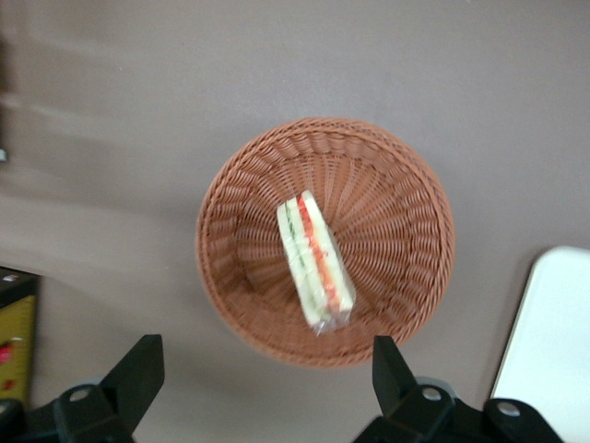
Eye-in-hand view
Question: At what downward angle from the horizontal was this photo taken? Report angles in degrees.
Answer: 80

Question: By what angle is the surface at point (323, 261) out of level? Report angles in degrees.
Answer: 41

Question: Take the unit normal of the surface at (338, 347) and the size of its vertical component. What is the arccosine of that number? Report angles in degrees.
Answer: 54

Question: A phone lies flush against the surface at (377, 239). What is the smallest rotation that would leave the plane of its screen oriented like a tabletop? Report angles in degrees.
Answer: 4

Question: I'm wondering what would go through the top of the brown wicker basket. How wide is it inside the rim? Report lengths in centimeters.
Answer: 27.3

